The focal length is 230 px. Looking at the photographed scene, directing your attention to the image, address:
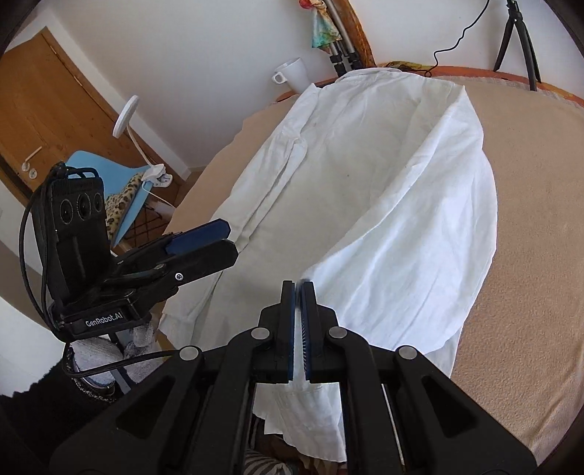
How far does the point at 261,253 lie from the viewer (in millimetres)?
272

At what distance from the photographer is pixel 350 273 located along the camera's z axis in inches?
5.36

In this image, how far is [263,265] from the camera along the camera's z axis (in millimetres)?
260

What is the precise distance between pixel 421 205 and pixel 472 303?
0.09 metres

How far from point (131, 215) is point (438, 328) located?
0.78m

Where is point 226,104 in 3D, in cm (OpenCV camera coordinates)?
(-27.6, -55.3, 80.5)

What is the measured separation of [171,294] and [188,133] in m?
1.32

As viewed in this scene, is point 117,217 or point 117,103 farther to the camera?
point 117,103

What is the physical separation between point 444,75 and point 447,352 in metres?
0.49

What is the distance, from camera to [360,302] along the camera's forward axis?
0.447ft

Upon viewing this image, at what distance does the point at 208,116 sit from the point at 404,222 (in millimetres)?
1076

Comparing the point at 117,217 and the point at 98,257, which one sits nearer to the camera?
the point at 98,257

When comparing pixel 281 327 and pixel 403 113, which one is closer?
pixel 281 327

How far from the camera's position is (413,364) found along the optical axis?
60 millimetres

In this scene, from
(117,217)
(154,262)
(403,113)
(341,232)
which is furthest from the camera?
(117,217)

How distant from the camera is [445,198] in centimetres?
13.9

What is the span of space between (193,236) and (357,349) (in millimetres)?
165

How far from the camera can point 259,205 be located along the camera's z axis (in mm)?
321

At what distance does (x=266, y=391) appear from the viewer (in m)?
0.14

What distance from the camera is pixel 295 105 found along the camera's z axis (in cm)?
39.5

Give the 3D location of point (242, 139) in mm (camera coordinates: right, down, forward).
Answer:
(-123, -243, 519)

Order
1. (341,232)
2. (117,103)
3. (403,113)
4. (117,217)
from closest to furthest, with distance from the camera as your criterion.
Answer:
(341,232) → (403,113) → (117,217) → (117,103)

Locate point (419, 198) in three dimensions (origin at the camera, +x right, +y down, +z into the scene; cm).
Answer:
(9.4, -2.8, 14.7)
